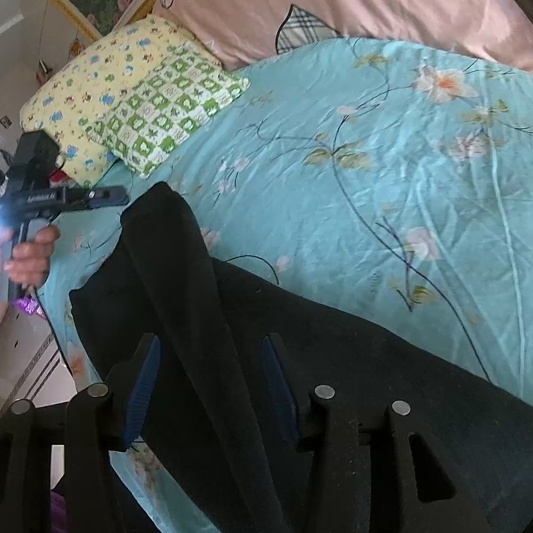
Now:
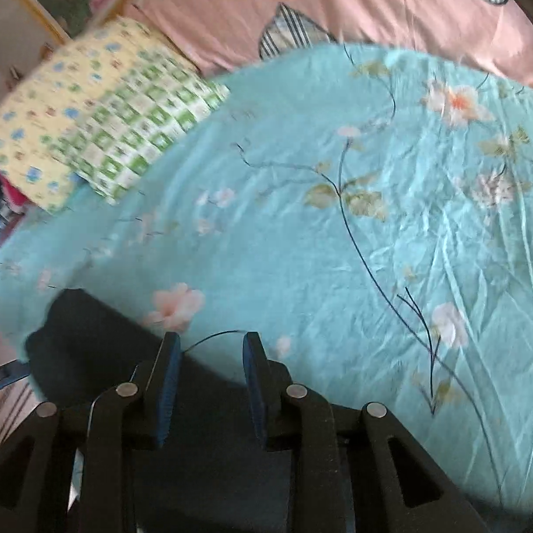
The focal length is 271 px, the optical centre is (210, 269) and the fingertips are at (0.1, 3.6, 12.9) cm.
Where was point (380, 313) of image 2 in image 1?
[362, 235]
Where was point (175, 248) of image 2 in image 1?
[199, 203]
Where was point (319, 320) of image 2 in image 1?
[311, 243]
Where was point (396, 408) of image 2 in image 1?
[377, 306]
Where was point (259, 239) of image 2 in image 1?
[266, 191]
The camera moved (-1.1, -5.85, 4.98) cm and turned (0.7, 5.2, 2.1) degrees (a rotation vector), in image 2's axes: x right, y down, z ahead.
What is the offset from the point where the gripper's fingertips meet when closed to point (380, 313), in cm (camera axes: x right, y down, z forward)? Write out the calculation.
Same point in image 1: (362, 235)
Lens distortion: too large to triangulate
Depth: about 15.3 cm
Right of the camera: about 11.4 cm
Down from the camera: about 2.9 cm
From the fingertips = (right, down, depth) - fingertips = (11.4, 2.9, 15.3) - (0.1, 3.6, 12.9) = (11.3, -0.7, 2.4) cm
If I closed now, would that point be between the fingertips? no
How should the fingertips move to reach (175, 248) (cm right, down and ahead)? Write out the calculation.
Same point in image 1: (199, 203)
Lens distortion: small
Without the rotation = (199, 203) rotated by (-0.7, -5.2, -2.1) degrees = (172, 207)
Shift in y = 207 - 248 = -41 px
Pixels from centre = 207 - 269 = -62 px
Depth = (focal length * move down - pixels from centre * move ahead) / shift = (271 * (-5.85) - (-62) * 4.98) / (-41) = (-1585.35 - (-308.76)) / (-41) = -1276.59 / (-41) = 31.1 cm
Right of the camera = (x - centre x) * depth / focal length = (175 - 210) * 31.1 / 271 = -4.0 cm
Down from the camera = (y - centre y) * depth / focal length = (248 - 269) * 31.1 / 271 = -2.4 cm
From the fingertips = (right, down, depth) - fingertips = (-4.0, -2.4, 31.1) - (0.1, 3.6, 12.9) = (-4.1, -6.0, 18.2) cm
If I closed now, would that point be between the fingertips? no
